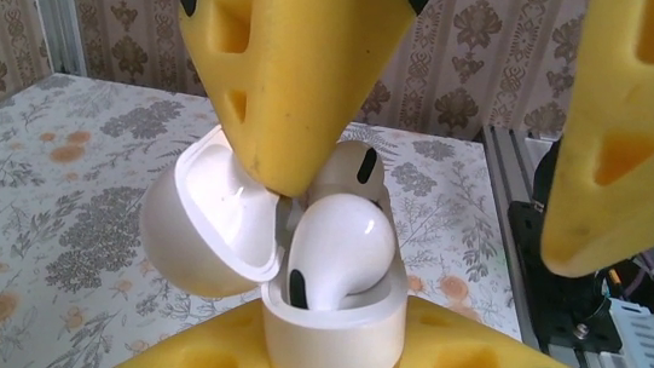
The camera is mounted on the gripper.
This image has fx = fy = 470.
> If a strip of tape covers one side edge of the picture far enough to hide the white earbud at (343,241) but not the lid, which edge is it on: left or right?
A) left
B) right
B
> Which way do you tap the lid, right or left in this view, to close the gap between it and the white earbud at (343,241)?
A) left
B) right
B
